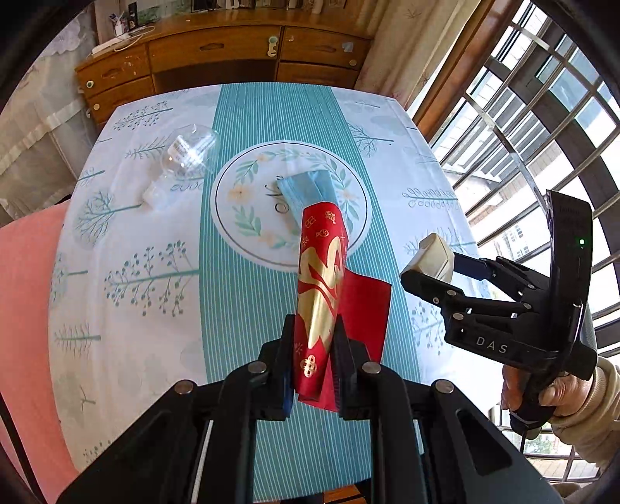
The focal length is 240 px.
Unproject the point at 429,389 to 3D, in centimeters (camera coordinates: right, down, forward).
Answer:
(4.0, 4.2, 6.3)

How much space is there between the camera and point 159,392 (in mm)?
178

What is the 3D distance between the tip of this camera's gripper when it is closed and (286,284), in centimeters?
11.8

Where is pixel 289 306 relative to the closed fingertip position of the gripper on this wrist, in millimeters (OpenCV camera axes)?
(-20, 10, 107)

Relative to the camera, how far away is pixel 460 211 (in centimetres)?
34.6

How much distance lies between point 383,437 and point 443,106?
980 mm

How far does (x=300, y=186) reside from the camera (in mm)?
279

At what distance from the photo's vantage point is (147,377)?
0.589 feet

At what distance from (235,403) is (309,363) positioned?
0.111ft

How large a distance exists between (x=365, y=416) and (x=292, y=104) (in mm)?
451

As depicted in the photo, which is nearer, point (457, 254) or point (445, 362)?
point (457, 254)

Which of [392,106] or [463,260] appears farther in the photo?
[392,106]

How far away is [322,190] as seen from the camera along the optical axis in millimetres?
269

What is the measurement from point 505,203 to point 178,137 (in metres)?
2.229

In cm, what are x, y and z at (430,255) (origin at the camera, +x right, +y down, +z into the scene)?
(10.2, -0.6, 18.3)

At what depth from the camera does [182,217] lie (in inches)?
9.79

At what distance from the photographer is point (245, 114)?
333mm

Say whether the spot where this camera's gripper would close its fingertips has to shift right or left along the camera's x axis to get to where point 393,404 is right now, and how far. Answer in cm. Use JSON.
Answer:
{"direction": "right", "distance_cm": 2.3}

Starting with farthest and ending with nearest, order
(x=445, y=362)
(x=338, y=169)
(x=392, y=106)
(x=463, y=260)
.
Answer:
(x=392, y=106) → (x=338, y=169) → (x=445, y=362) → (x=463, y=260)

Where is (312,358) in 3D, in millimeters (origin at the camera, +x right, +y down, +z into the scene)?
(1, 35, 83)

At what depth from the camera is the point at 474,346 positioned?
111mm

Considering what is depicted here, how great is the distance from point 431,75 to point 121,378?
0.924m

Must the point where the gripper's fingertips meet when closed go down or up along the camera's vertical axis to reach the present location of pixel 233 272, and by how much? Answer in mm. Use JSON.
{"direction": "up", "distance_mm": 24}

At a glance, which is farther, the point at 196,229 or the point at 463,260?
the point at 196,229

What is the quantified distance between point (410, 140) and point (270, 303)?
0.396m

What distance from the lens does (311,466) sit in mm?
178

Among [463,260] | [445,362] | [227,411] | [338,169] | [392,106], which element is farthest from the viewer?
[392,106]
